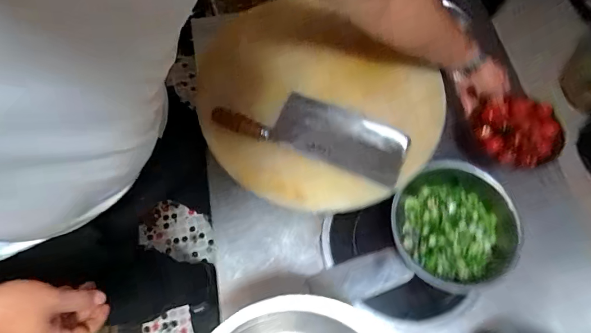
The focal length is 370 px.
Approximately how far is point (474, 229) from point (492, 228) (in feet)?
0.213

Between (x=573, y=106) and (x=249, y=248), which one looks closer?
(x=249, y=248)

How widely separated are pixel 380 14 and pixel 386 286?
0.478m

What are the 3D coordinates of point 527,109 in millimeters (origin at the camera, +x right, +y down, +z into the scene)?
(459, -113, 737)

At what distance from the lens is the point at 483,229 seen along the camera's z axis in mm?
701

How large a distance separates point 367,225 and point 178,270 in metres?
0.987

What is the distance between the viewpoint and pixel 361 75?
0.722 m

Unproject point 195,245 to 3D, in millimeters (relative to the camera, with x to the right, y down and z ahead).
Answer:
(-410, 322, 1523)

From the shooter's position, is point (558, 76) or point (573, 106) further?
point (558, 76)

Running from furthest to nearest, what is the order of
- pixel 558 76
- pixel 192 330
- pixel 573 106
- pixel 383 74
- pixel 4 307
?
1. pixel 558 76
2. pixel 573 106
3. pixel 192 330
4. pixel 383 74
5. pixel 4 307

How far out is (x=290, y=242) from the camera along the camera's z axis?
2.404 feet

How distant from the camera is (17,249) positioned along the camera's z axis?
529 mm

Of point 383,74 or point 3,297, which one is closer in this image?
point 3,297

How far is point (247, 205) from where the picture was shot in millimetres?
740

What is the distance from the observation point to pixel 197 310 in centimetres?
135.2

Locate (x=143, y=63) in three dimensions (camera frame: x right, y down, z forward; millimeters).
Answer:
(-157, -106, 386)

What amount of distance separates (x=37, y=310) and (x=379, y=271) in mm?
542

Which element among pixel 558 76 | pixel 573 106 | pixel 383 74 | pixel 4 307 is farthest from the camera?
pixel 558 76

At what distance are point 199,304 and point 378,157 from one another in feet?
3.287

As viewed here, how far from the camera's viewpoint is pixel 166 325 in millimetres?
1419

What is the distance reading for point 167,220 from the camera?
5.143ft

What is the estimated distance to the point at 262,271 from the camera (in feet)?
2.336

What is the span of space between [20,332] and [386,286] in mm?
560
